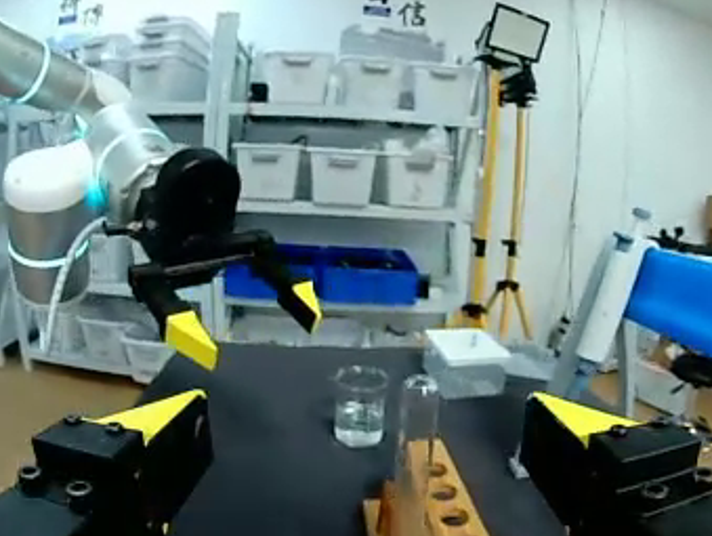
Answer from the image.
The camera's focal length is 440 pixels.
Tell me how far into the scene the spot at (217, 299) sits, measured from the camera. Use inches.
About 75.9 in
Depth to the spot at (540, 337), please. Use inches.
About 104.7 in
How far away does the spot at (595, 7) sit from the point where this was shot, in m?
About 2.277 m
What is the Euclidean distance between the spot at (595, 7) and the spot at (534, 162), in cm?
About 124.6 cm
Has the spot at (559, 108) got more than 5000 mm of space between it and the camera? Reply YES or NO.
NO
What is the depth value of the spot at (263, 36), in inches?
About 87.0 in
